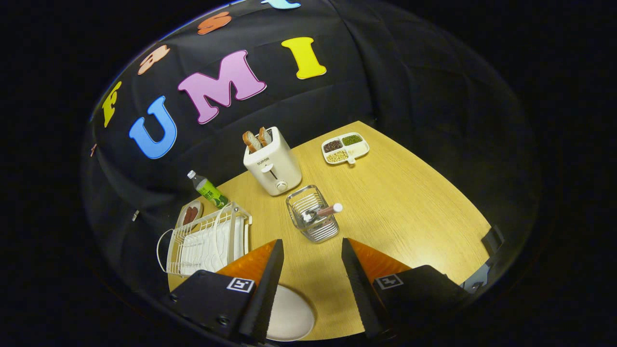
> Does the gap between the lens and the wooden table near (x=409, y=212) exceed 12 cm? Return a boolean.
true
> distance from the wooden table near (x=409, y=212) to the white toaster near (x=272, y=162)?
35.6 cm
> Tell me if the spot at (x=436, y=188) is nearer to the camera than 10 cm. Return a boolean.
false
> Let me know the depth of the spot at (x=300, y=252).
31.1 cm
> In the actual world, the spot at (x=369, y=204) is how far from the green bottle near (x=208, y=189)?
50.3 cm
